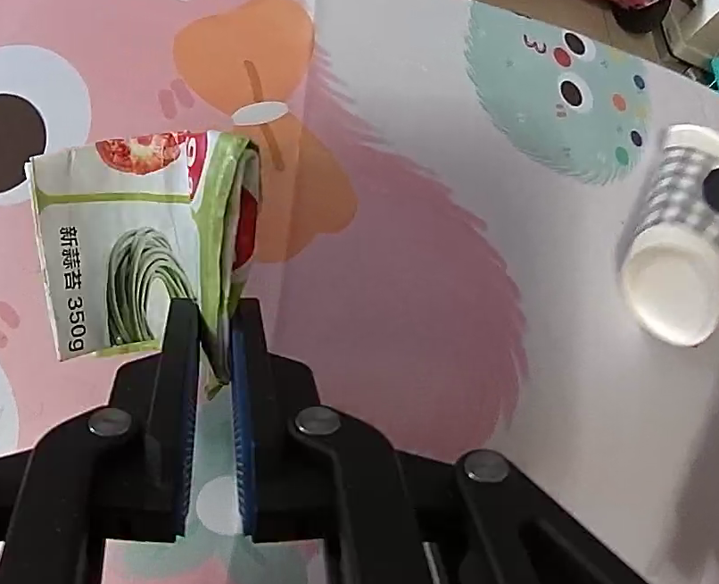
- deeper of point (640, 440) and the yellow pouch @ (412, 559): not in frame
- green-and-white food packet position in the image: (143, 253)
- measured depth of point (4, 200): 17.1 cm
